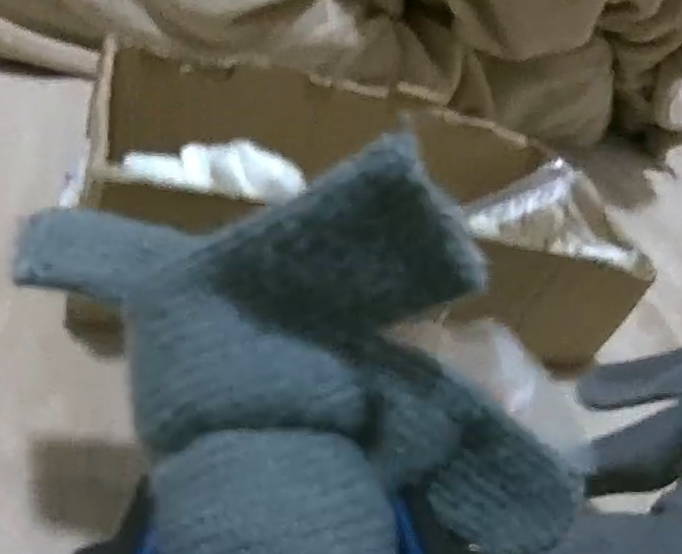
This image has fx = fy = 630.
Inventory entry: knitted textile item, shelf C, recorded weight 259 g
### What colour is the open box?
Brown

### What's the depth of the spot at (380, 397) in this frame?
11.2 cm

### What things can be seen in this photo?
A grey knitted item, a cardboard box with white contents, rumpled beige fabric, dark grey finger-like shapes

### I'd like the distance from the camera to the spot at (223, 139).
29.9 cm

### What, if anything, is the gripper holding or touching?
It appears to be holding a soft grey knitted fabric item.

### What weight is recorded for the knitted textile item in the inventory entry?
259 g

